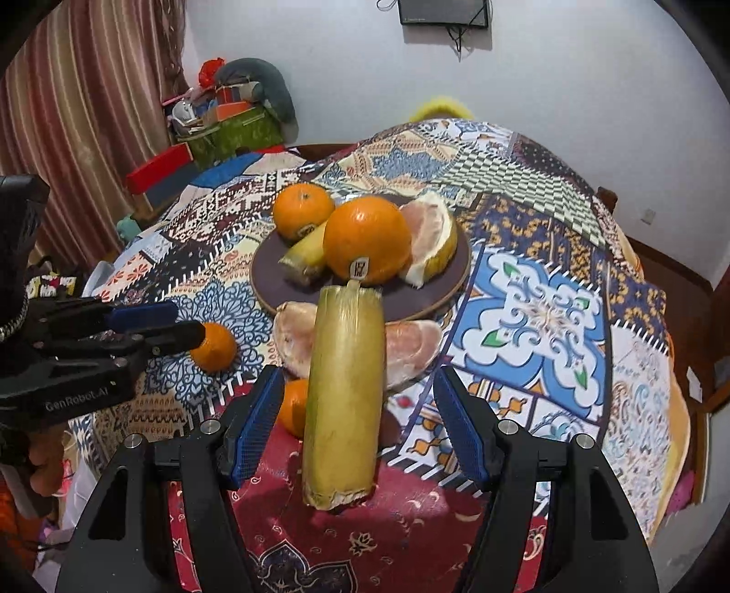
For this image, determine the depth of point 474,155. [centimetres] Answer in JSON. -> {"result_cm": 42.7}
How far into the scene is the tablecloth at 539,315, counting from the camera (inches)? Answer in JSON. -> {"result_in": 7.0}
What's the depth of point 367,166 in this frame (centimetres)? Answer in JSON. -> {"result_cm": 42.6}
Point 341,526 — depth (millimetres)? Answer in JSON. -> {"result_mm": 107}
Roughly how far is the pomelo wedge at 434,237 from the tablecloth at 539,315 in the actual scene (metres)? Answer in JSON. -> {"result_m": 0.102}
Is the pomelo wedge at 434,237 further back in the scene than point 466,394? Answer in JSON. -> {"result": true}
